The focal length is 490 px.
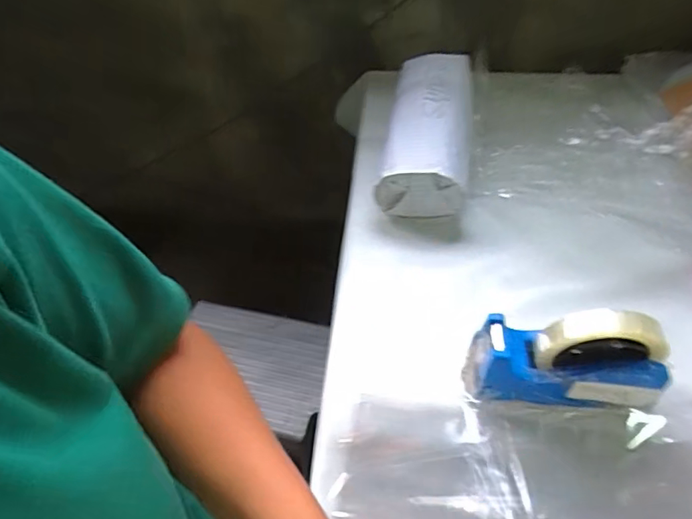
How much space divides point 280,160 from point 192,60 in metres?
0.284

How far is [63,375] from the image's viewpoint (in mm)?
222

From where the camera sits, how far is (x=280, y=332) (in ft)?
3.275

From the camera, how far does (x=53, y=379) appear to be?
0.215 metres

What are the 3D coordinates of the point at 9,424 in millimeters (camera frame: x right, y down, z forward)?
(-130, 64, 191)

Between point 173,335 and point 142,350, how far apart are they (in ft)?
0.071

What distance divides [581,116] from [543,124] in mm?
66

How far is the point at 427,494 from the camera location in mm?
429

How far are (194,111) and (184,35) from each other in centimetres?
18.2

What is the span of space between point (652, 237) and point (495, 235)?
179mm

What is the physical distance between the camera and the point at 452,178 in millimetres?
557

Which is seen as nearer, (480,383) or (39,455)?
(39,455)

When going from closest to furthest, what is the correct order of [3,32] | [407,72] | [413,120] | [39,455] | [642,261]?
[39,455] → [642,261] → [413,120] → [407,72] → [3,32]

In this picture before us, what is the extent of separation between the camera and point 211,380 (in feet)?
1.038

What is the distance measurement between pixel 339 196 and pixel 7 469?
109.4 centimetres

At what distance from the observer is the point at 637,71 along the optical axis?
0.764 m

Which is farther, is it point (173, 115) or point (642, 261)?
point (173, 115)

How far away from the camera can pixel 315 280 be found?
1.496 meters

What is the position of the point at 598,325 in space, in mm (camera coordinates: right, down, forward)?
(202, 53, 397)

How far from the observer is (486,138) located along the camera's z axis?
638 millimetres

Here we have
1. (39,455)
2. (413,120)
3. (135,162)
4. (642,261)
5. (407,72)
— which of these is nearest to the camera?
(39,455)

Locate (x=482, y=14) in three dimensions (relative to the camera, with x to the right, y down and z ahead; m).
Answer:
(0.239, -0.429, 0.865)

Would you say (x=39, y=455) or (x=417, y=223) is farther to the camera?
(x=417, y=223)
